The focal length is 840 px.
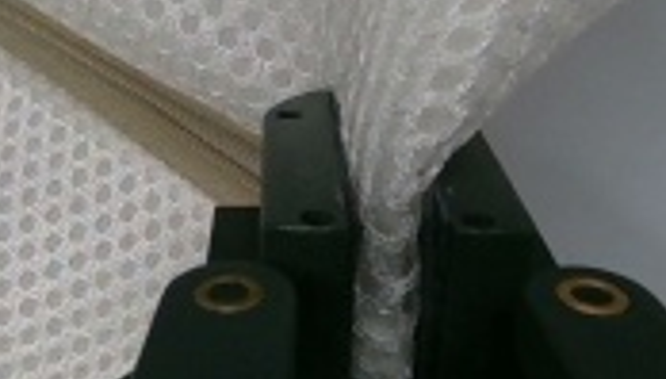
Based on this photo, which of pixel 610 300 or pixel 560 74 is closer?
pixel 610 300

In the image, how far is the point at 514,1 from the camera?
0.289 feet

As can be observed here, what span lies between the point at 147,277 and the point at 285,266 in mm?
52

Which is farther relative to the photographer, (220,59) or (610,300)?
(220,59)

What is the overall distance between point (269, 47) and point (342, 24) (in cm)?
1.4

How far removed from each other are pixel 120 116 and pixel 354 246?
6.7 centimetres

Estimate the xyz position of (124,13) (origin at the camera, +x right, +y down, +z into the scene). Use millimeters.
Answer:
(-32, -27, 126)

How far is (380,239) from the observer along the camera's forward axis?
8.9 cm

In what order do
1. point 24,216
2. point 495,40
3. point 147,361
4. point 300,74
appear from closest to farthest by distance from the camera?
1. point 147,361
2. point 495,40
3. point 300,74
4. point 24,216

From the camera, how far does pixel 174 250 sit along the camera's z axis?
4.88 inches

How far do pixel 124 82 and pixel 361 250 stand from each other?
0.224 feet

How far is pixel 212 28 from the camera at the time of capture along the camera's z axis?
0.12 metres

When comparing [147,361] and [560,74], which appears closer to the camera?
[147,361]

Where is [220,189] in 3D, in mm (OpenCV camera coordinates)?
(-17, 0, 125)

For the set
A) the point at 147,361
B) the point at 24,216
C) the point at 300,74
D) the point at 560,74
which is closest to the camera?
the point at 147,361

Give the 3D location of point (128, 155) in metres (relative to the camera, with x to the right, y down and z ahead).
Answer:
(-0.033, -0.006, 0.134)

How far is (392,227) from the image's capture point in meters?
0.09

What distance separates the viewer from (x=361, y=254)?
9.0cm

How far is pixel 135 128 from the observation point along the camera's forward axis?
0.444ft

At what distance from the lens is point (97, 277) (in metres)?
0.13

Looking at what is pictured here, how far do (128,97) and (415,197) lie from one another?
6.7cm

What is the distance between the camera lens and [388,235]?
89 mm

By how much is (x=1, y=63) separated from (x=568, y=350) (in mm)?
123
